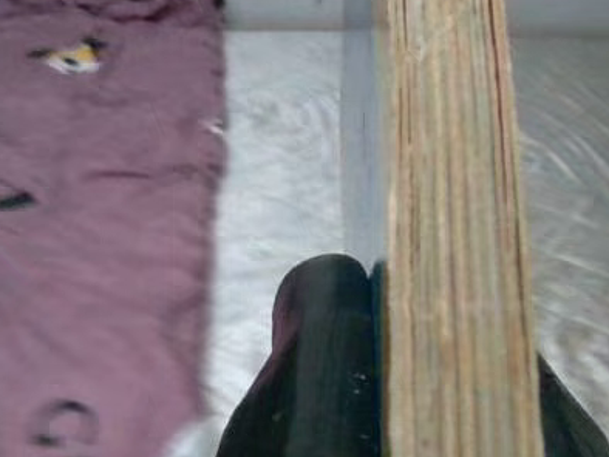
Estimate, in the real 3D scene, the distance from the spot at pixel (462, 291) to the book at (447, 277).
0.2 cm

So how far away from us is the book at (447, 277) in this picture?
6.4 cm

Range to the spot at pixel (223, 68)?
108.2 cm

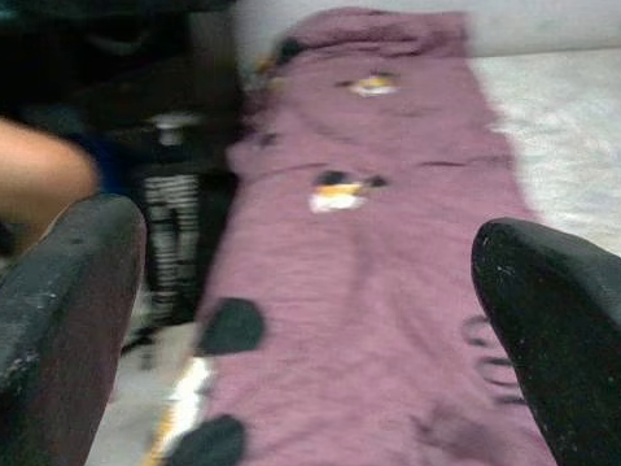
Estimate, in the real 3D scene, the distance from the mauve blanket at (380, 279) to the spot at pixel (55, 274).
59.3 cm

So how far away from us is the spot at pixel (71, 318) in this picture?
6.5 cm

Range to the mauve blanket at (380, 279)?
64.6 cm

